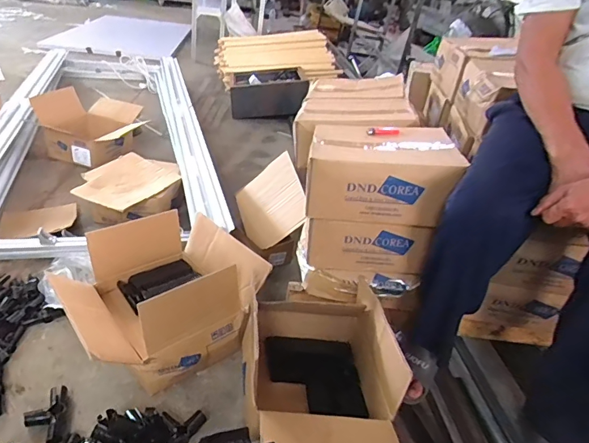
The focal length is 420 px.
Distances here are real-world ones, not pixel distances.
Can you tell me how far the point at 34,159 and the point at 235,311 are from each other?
1.508 metres

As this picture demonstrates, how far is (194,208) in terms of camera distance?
1.384 m

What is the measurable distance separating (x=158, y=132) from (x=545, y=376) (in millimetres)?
2288

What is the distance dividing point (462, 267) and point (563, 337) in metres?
0.402

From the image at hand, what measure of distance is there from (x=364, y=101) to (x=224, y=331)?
0.884 meters

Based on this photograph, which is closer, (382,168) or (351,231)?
(382,168)

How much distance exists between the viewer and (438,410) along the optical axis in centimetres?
99.6

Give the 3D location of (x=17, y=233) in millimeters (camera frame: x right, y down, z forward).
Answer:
(-975, 40, 1367)

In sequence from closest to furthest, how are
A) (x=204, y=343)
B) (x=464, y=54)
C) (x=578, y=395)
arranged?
(x=204, y=343)
(x=578, y=395)
(x=464, y=54)

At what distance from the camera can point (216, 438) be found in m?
0.313

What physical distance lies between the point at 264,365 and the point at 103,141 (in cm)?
147.2

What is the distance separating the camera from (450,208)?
82.1 cm

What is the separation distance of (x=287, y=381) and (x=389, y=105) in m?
0.918

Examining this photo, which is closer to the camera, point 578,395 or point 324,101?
point 578,395

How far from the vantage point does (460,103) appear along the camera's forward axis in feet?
4.553

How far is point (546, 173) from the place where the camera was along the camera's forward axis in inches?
33.75

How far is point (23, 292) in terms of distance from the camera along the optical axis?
1.102 meters

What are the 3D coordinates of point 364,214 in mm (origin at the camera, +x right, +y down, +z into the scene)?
(147, -11, 951)

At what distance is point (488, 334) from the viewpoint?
1169 mm

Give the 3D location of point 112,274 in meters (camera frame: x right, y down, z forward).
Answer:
(-0.506, 0.147, 1.099)

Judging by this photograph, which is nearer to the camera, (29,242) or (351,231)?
(351,231)

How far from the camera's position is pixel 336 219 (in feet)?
3.170

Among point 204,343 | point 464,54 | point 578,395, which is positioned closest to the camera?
point 204,343
